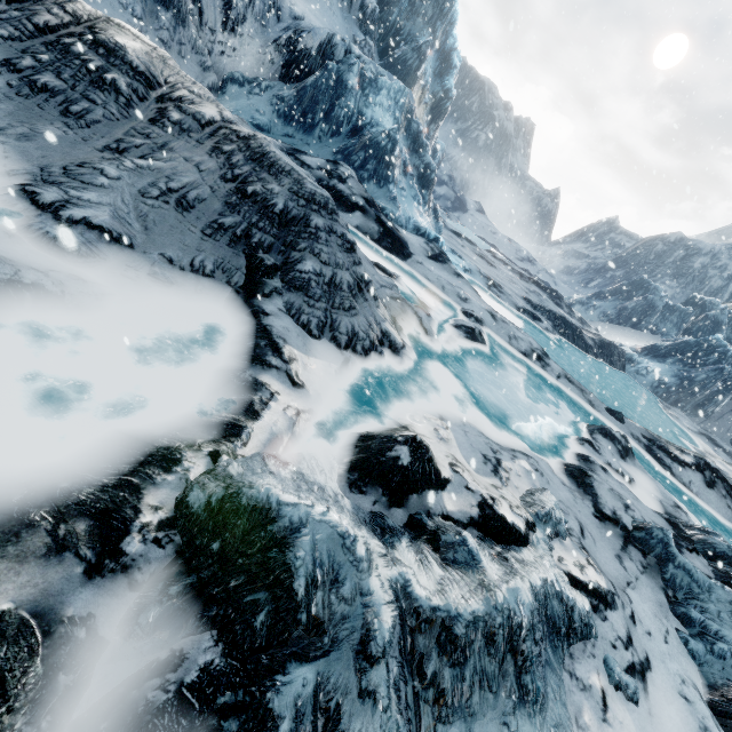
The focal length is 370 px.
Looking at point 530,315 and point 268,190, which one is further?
point 530,315

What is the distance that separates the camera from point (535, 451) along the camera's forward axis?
7434mm

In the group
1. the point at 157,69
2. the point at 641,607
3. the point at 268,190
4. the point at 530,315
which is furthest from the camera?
the point at 530,315

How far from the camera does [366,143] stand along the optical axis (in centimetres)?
1686

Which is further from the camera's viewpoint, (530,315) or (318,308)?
(530,315)

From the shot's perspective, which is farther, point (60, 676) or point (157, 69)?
point (157, 69)

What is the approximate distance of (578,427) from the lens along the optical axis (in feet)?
33.2

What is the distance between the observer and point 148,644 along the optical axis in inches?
80.4

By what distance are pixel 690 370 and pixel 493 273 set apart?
740 inches

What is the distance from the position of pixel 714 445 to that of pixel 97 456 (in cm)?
3113

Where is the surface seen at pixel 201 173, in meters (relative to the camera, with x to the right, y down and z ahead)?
(-2.64, -3.10, 5.88)

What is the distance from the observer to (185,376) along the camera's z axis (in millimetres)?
3797

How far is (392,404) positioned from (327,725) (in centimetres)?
388

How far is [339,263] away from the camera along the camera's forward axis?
6250mm

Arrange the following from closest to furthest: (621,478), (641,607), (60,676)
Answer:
(60,676), (641,607), (621,478)

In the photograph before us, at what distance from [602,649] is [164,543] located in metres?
4.33

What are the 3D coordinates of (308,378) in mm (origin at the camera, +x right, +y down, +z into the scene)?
(-721, 150, 4566)

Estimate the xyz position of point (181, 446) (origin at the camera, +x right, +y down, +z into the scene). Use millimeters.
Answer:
(-1454, 635, 2881)

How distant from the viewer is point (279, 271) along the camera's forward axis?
5.54 metres

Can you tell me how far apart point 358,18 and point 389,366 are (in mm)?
31146

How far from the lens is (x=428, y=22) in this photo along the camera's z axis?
29.7 metres

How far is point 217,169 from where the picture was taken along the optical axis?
607 cm

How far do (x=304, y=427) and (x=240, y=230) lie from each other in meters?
3.28
